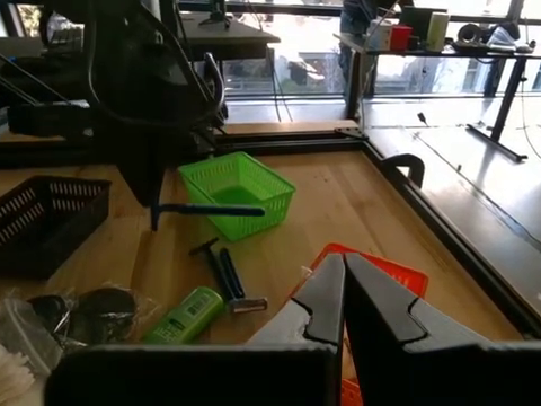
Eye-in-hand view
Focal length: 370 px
Question: Which one is less deep in the scene, the spot at pixel 129,106 or the spot at pixel 517,151? Reply in plain English.
Answer: Of the spot at pixel 517,151 and the spot at pixel 129,106, the one nearer the lens is the spot at pixel 129,106.

Question: What depth would a depth sensor at the camera report for the spot at pixel 255,187? Reply in plain English.
Answer: The spot at pixel 255,187 is at a depth of 58.5 cm.

Question: Looking at this photo, what's the depth of the spot at pixel 25,266? Reply in plain English.
Answer: The depth at the spot at pixel 25,266 is 42.8 cm.

Question: In this photo, does the spot at pixel 426,114 lie less than 820 cm from the point the shot was taken from? Yes or no?
Answer: Yes

Question: In this picture, how far from the camera is the spot at pixel 260,102? Reply in plain English.
Answer: The range from the camera to the spot at pixel 260,102 is 344.7 cm.

Question: Estimate the distance between the camera and the spot at pixel 189,167. Reply in plain English.
Answer: The distance from the camera to the spot at pixel 189,167 comes out to 56.2 cm.

